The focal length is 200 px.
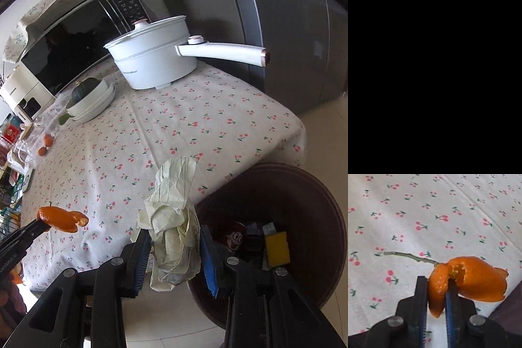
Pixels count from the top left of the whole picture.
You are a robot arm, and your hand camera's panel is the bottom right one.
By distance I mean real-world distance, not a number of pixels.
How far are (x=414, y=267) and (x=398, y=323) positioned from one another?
5.56 inches

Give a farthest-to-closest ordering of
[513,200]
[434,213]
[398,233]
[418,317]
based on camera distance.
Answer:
[513,200] > [434,213] > [398,233] > [418,317]

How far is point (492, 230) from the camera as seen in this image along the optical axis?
0.267 m

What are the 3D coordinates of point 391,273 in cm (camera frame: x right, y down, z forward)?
(-4.7, 1.4, 21.2)

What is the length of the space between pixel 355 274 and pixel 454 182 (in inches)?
8.45

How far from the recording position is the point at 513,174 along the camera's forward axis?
379mm

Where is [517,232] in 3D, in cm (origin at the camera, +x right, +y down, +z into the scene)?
(12.6, -4.1, 28.1)

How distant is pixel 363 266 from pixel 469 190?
8.11 inches

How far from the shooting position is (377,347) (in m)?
0.065

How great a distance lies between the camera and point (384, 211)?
0.795 feet

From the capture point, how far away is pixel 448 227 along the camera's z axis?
252mm

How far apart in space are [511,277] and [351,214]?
0.717ft

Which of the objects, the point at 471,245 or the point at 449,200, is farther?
the point at 449,200

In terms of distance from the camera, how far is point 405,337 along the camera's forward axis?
2.99 inches

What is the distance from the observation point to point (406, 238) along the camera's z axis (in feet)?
0.761

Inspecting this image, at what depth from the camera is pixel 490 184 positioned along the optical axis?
0.333 meters

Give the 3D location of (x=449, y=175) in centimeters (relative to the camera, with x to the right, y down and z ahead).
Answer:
(2.5, -14.4, 31.4)

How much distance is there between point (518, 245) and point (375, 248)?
0.636ft

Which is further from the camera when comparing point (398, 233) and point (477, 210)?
point (477, 210)

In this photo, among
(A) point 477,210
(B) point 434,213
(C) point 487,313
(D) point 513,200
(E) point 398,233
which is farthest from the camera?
(D) point 513,200

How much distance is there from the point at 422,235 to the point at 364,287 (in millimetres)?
92

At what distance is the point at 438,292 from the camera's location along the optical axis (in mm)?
107

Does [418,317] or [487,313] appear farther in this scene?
[487,313]
